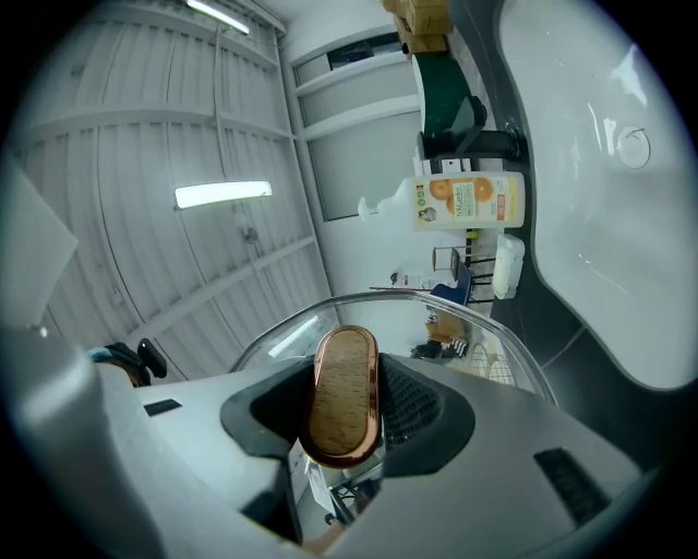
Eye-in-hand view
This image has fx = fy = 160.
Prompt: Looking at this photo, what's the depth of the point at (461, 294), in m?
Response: 1.65

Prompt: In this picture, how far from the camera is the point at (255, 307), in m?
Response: 2.06

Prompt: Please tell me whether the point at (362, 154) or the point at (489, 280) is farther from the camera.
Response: point at (362, 154)

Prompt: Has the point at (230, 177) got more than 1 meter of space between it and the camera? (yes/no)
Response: yes

